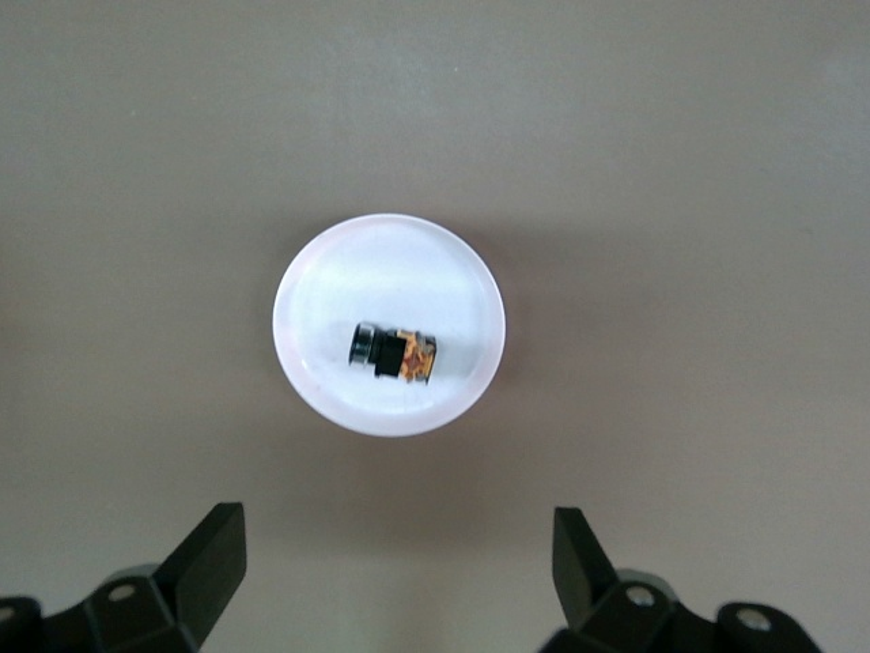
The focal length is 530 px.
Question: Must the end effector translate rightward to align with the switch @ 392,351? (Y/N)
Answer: N

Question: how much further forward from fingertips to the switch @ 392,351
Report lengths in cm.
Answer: 25.4

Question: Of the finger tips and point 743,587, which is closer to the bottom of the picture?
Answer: point 743,587

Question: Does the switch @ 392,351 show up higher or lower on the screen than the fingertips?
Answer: higher

